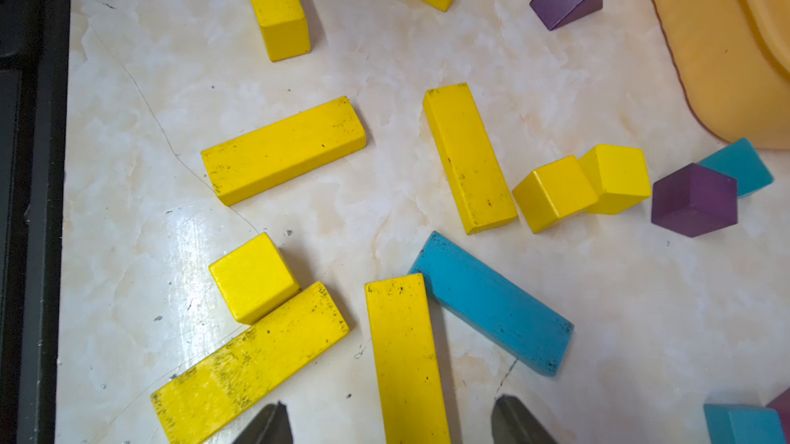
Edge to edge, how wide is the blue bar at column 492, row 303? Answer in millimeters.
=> 31 mm
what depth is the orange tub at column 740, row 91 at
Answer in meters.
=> 0.218 m
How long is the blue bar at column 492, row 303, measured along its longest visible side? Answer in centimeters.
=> 9.1 cm
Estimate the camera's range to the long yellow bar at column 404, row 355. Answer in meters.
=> 0.164 m
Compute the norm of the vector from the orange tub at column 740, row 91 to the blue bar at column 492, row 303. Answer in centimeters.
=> 20.9 cm
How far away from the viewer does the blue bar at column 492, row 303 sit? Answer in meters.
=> 0.185 m
